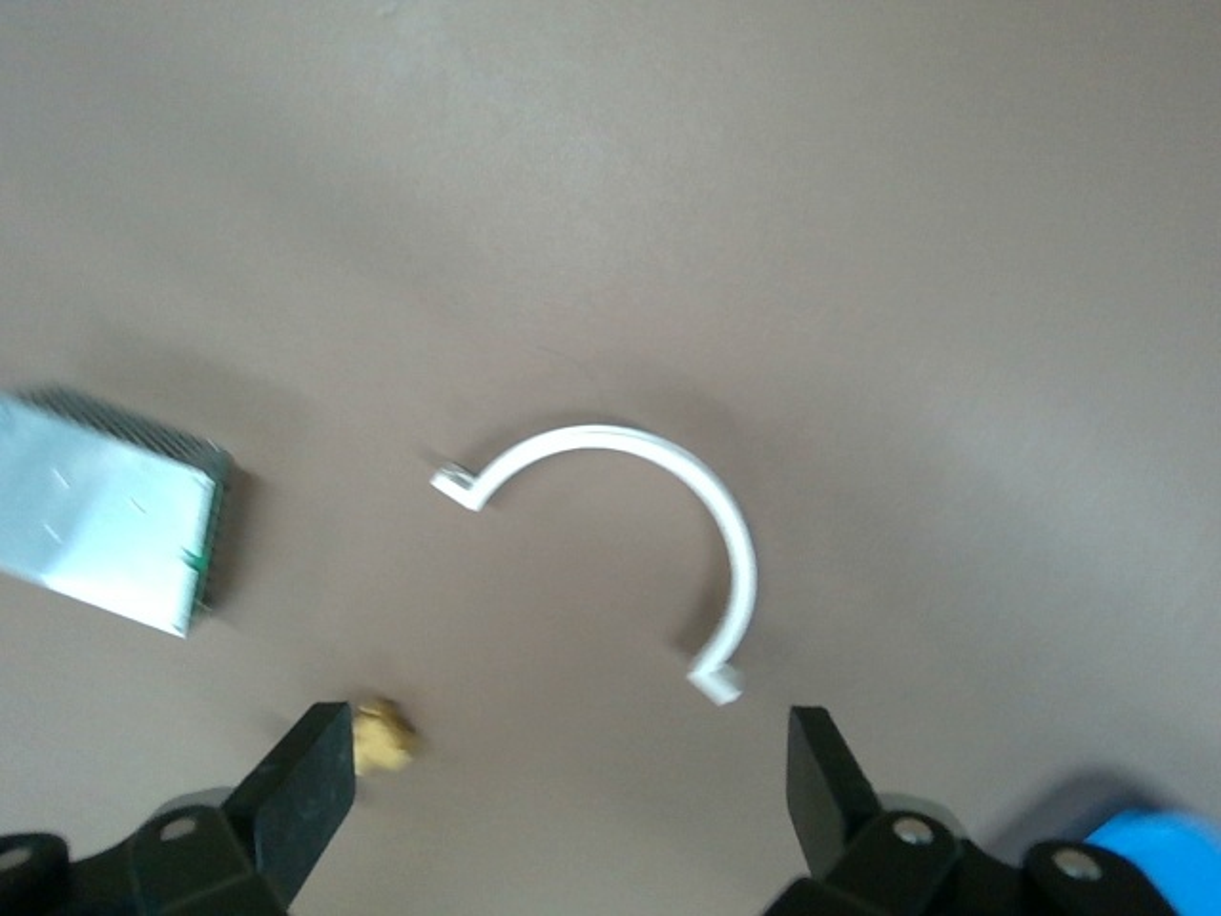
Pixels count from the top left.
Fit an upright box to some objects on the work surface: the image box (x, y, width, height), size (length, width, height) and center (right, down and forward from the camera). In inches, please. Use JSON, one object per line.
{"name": "white curved plastic part", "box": [431, 426, 326, 278], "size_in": [7.7, 3.8, 1.0], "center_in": [0.6, 1.4, 15.5]}

